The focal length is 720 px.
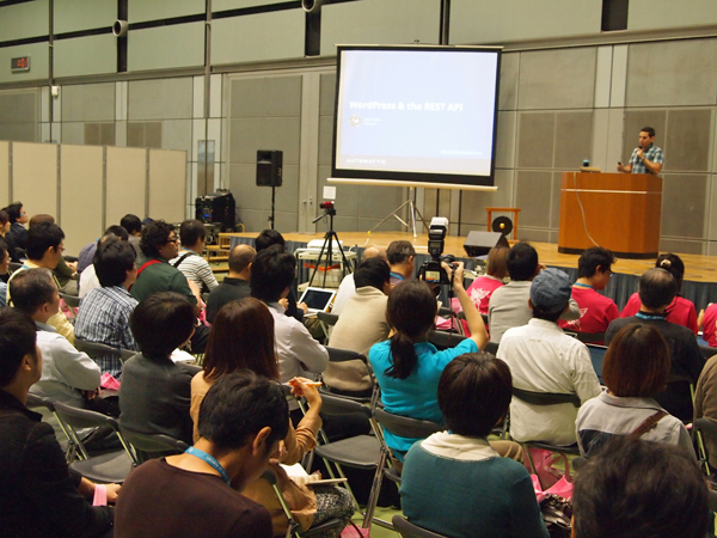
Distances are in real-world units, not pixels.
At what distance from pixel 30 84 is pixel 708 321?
1607 cm

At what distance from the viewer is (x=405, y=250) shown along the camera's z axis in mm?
4457

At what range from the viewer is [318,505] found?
229cm

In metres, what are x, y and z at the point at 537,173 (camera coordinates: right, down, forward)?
(2.48, -1.32, 9.95)

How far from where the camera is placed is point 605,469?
107 cm

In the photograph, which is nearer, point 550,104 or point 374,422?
point 374,422

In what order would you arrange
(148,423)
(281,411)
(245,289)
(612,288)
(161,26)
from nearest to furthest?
(281,411), (148,423), (245,289), (612,288), (161,26)

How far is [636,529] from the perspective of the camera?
1.01 m

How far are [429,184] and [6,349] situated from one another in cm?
762

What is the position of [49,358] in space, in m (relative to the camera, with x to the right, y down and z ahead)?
(-1.24, 0.36, 2.89)

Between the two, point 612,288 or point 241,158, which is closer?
point 612,288

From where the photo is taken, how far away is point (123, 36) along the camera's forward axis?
47.5 ft

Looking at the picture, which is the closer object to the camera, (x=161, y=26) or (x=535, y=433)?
(x=535, y=433)

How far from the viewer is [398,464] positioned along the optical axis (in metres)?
2.74

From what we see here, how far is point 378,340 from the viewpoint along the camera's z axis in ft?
11.7

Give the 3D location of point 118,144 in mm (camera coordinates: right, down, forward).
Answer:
(-4970, -2590, 14867)

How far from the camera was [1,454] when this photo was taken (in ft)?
5.63

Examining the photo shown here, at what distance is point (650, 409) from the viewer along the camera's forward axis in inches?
88.4

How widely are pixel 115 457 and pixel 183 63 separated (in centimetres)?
1202

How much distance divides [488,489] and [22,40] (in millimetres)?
17411

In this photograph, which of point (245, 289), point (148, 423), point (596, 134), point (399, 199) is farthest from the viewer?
point (399, 199)

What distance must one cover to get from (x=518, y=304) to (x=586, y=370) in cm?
108

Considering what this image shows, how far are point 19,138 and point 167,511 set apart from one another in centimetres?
1722
